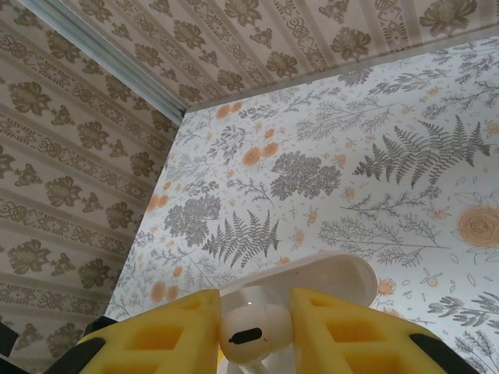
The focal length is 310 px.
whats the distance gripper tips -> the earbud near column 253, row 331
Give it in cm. approximately 1.0 centimetres
